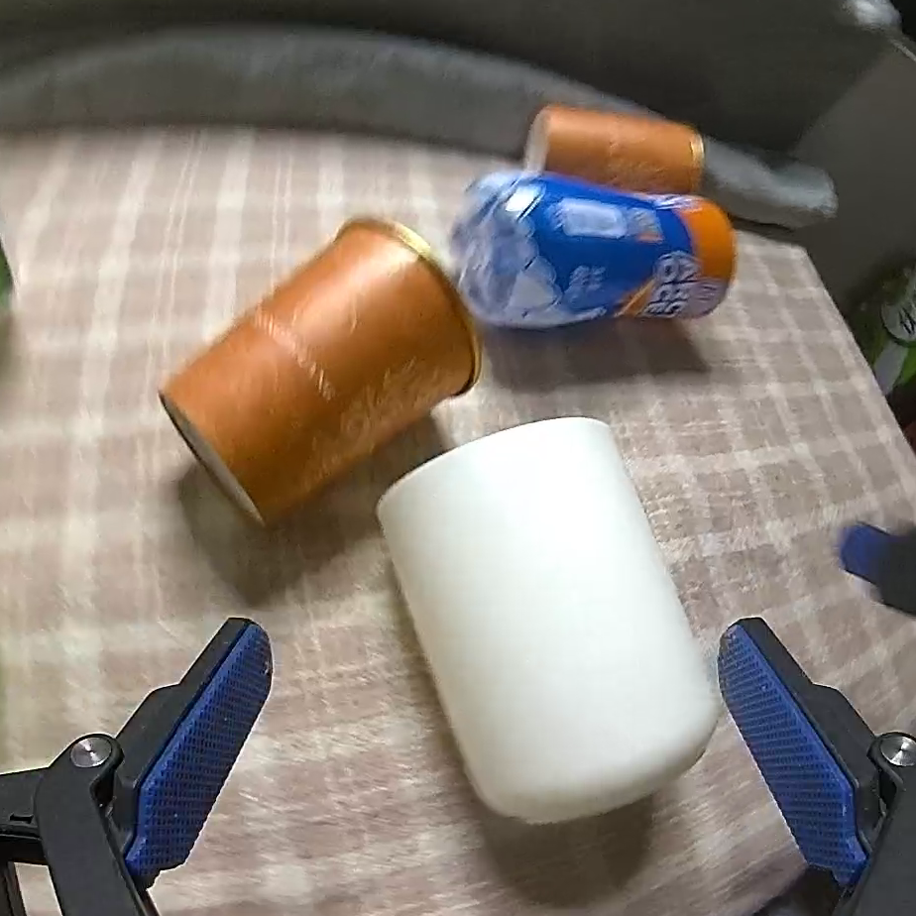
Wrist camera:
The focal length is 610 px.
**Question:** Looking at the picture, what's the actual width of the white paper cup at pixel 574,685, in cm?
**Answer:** 6.7cm.

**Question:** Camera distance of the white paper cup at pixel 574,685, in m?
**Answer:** 0.133m.

